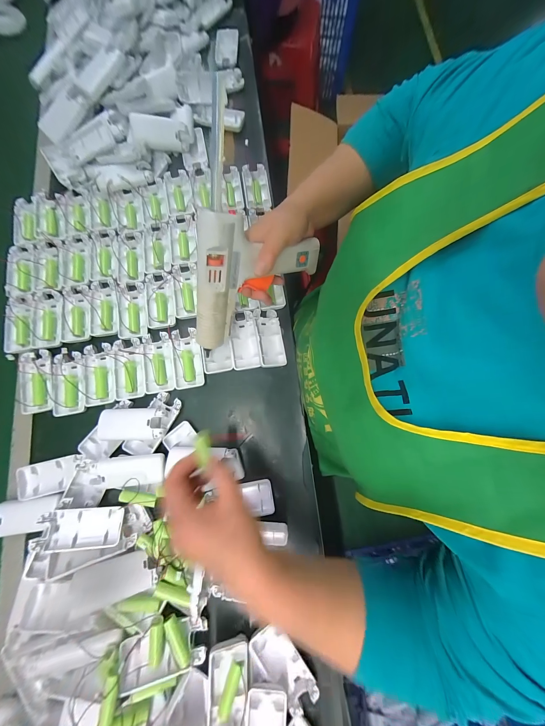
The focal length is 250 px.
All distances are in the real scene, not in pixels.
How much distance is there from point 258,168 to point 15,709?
84.8cm

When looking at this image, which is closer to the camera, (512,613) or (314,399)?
(512,613)

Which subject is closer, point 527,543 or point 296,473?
point 527,543

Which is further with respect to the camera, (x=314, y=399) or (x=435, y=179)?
(x=314, y=399)

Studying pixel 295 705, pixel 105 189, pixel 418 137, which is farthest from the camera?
pixel 105 189

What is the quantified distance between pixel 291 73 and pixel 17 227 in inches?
47.60

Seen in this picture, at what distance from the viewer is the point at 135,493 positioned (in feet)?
1.127

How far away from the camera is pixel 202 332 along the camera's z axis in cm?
34.0

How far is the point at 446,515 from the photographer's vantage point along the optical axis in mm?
182

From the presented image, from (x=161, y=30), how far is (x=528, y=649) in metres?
1.067

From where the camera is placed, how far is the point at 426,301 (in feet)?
0.679

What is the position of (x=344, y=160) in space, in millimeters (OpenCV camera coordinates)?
(87, -246, 303)

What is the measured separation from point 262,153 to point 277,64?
3.048 ft

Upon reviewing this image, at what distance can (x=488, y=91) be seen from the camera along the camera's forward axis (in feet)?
0.632

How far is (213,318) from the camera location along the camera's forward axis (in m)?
0.327

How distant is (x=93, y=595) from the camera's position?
286 mm

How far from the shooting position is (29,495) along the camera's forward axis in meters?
0.348

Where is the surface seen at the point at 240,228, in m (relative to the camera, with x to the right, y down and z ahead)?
(-0.036, -0.152, 0.282)

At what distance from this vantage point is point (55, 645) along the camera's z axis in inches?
11.04

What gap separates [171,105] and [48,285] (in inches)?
16.40

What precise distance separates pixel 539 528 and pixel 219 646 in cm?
36.3

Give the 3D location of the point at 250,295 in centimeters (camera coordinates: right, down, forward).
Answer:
(-3.1, -9.5, 34.8)

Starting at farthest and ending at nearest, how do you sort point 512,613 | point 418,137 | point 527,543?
point 418,137
point 512,613
point 527,543
